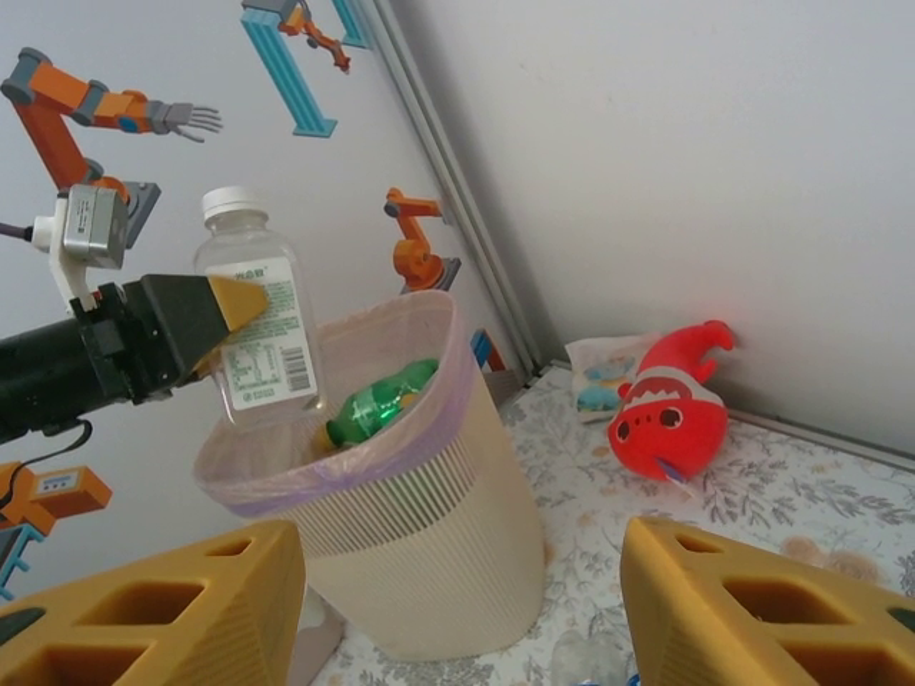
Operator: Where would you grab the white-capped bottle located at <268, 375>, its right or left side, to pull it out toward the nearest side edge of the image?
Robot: left
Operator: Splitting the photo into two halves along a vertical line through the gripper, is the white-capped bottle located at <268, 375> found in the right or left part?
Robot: left
